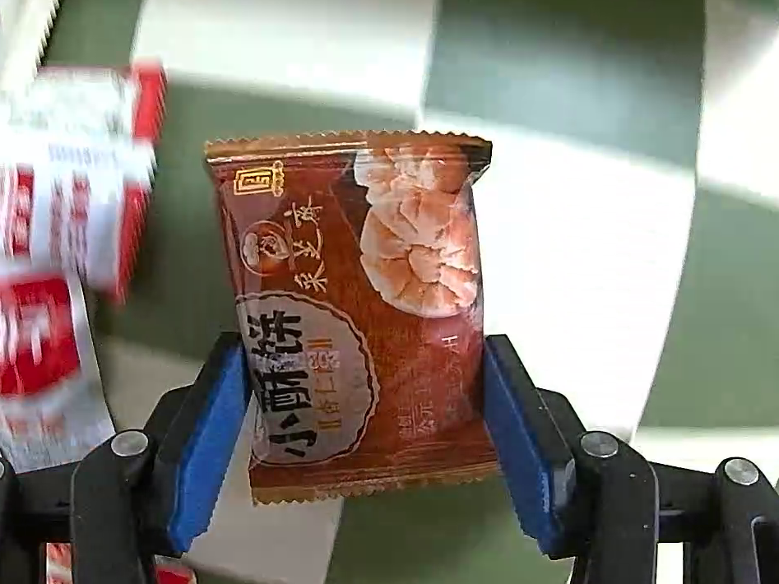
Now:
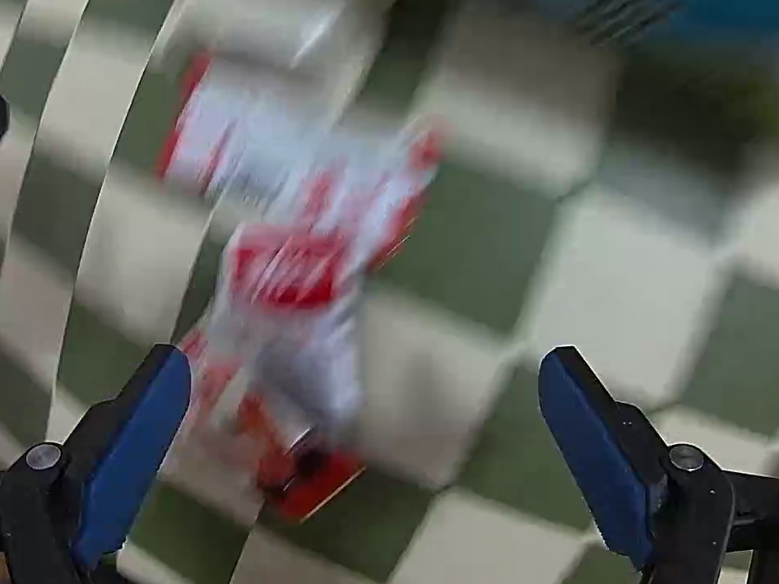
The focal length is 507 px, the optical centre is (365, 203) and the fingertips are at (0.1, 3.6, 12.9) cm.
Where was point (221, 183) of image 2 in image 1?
out of view
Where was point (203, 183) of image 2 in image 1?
out of view
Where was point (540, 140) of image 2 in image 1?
[346, 50]
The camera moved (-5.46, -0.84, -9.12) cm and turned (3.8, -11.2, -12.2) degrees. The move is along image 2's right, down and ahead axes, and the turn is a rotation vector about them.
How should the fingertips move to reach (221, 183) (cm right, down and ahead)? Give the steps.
Same point in image 1: out of view, so can't triangulate
Depth ≈ 25.6 cm
Right of the camera ≈ -7.5 cm
Down from the camera ≈ -1.0 cm
Offset = (right, down, depth) - fingertips = (-7.5, -1.0, 25.6) - (0.1, 3.6, 12.9) = (-7.6, -4.6, 12.7) cm
Between the fingers? no
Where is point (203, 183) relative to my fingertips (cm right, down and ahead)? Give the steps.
Same point in image 1: out of view, so can't triangulate
Depth ≈ 25.9 cm
Right of the camera ≈ -8.6 cm
Down from the camera ≈ -1.1 cm
Offset = (right, down, depth) - fingertips = (-8.6, -1.1, 25.9) - (0.1, 3.6, 12.9) = (-8.7, -4.7, 13.0) cm
Between the fingers? no
